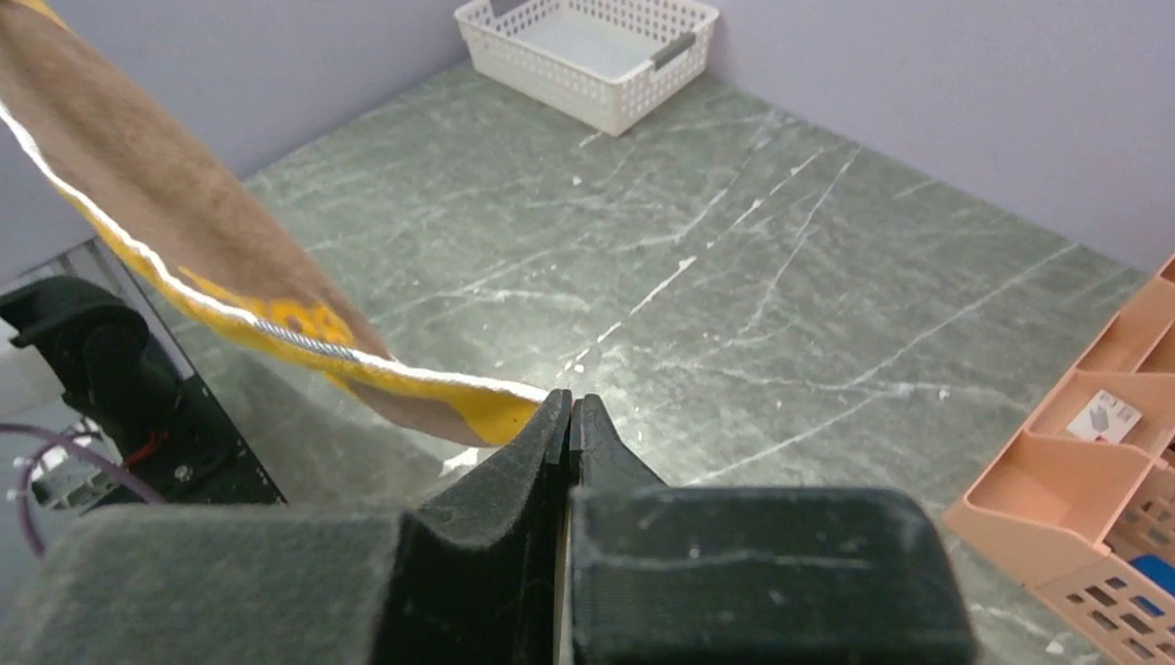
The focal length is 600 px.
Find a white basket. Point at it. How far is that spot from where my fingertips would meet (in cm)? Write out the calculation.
Where the fingertips would meet: pixel (574, 405), depth: about 14.9 cm
White basket: pixel (602, 56), depth: about 84.1 cm
Ahead = object depth - fingertip depth = 84.1 - 14.9 = 69.2 cm
Right of the fingertips: about 1.1 cm
Down from the fingertips: about -40.3 cm
Total distance = sqrt(ahead^2 + right^2 + down^2) = sqrt(69.2^2 + 1.1^2 + (-40.3)^2) = 80.1 cm
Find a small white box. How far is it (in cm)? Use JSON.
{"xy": [1107, 419], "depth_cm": 44.3}
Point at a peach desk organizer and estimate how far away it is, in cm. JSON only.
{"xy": [1059, 492], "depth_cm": 44.7}
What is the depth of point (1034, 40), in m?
0.527
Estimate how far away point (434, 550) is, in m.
0.040
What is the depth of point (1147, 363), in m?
0.466
